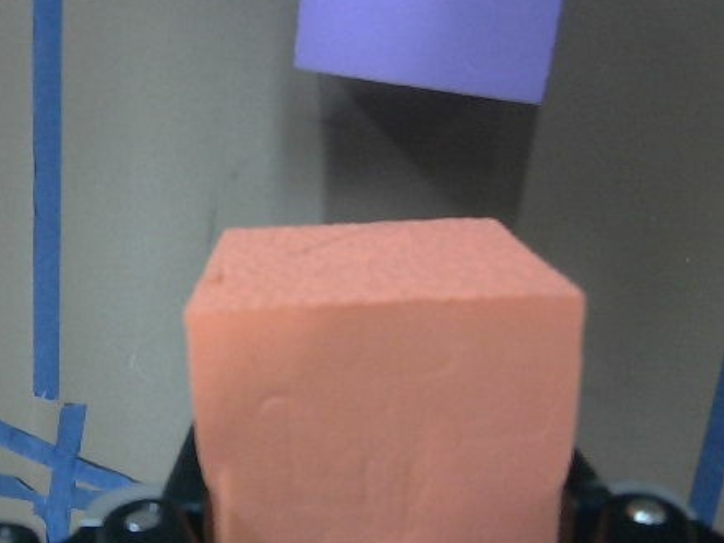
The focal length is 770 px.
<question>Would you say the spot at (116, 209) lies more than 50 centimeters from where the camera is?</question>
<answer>No.</answer>
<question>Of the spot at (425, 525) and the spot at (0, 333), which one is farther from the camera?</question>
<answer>The spot at (0, 333).</answer>
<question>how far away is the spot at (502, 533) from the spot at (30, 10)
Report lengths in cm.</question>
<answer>22 centimeters.</answer>
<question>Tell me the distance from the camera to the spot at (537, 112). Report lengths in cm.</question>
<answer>24 centimeters.</answer>
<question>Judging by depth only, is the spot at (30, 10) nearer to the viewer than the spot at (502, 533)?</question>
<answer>No.</answer>
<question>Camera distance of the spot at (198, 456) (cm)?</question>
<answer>13 centimeters.</answer>
